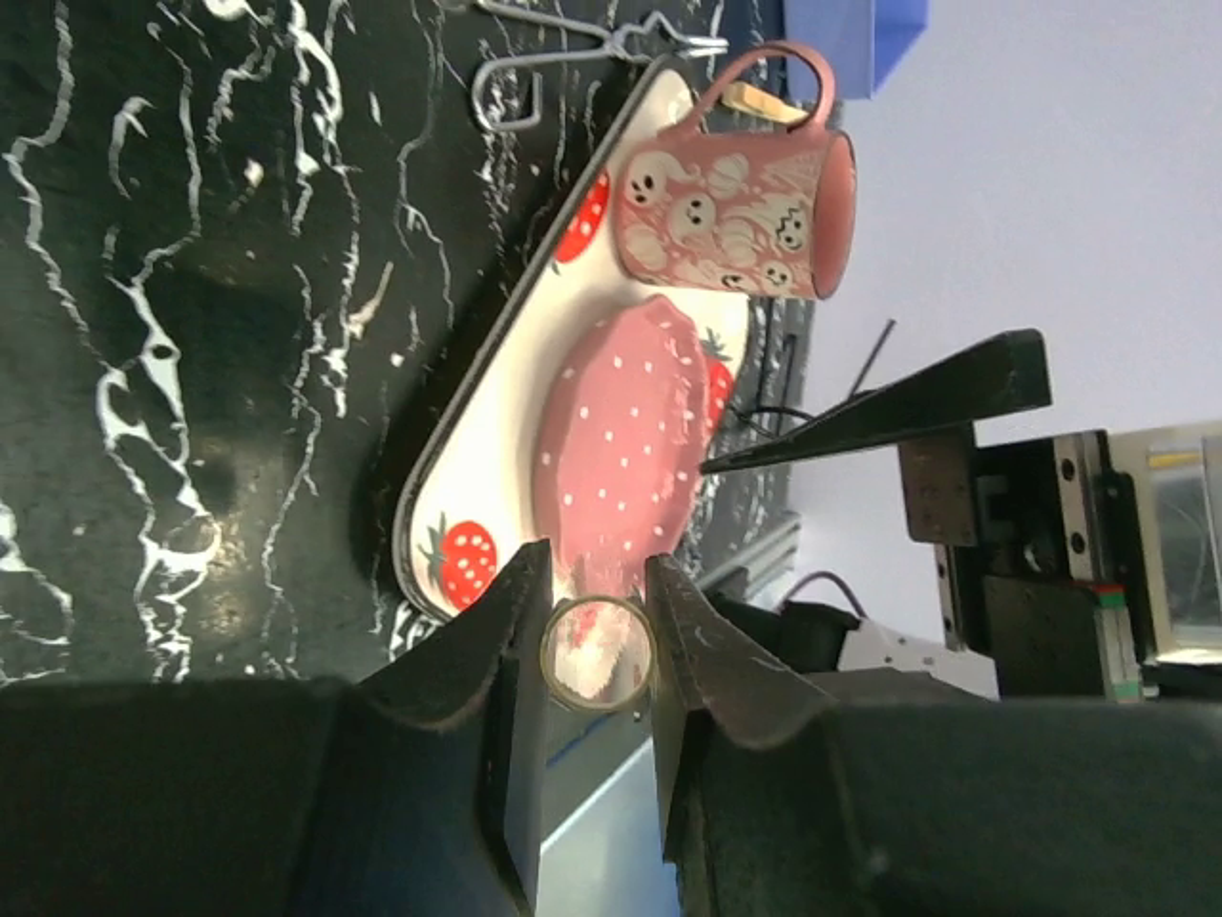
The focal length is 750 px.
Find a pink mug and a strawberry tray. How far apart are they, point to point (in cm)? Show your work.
Pink mug: pixel (718, 211), depth ~ 39.0 cm
Strawberry tray: pixel (464, 514), depth ~ 36.2 cm
Difference in the image plane ~ 20.2 cm
Depth difference = 39.0 - 36.2 = 2.8 cm
Distance = sqrt(difference in the image plane**2 + depth difference**2) = sqrt(20.2**2 + 2.8**2) = 20.4 cm
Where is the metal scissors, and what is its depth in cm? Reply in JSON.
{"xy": [621, 42], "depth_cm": 40.1}
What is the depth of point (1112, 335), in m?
0.754
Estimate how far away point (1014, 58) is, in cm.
75.9
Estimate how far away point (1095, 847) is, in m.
0.030
